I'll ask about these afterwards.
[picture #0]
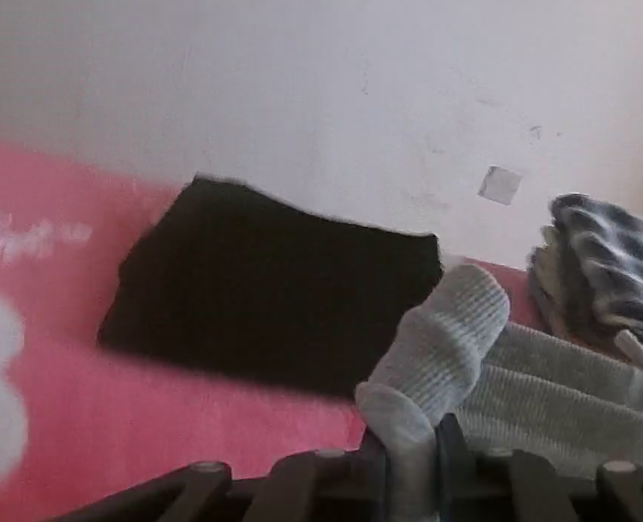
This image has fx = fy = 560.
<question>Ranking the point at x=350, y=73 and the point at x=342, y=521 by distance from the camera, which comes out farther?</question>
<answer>The point at x=350, y=73</answer>
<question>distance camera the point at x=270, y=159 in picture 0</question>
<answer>About 139 centimeters</answer>
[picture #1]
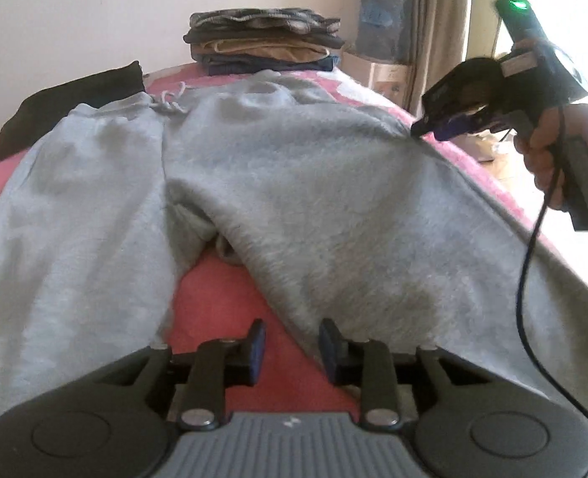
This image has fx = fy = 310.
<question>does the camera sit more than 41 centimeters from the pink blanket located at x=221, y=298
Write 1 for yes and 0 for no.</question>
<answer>0</answer>
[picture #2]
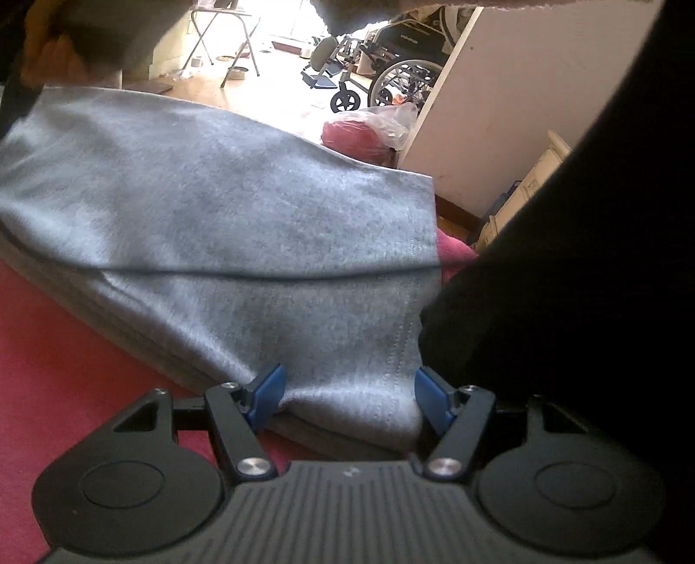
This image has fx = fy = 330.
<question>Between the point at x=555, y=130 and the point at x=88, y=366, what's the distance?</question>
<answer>About 137 centimeters</answer>
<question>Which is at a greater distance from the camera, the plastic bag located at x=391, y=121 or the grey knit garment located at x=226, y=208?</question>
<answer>The plastic bag</answer>
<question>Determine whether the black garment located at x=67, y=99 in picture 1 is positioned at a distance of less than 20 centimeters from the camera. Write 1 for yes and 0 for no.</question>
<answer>0</answer>
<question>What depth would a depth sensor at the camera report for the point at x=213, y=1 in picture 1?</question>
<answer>About 104 centimeters</answer>
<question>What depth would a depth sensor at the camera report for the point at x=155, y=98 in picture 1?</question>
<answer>About 37 centimeters</answer>
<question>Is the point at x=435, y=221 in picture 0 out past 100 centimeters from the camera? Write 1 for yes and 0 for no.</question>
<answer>1</answer>
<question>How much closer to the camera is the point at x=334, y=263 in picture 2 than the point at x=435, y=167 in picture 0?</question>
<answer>114 centimeters</answer>
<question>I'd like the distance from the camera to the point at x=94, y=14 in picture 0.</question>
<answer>About 124 centimeters</answer>
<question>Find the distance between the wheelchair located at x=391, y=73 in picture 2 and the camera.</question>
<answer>About 126 centimeters</answer>
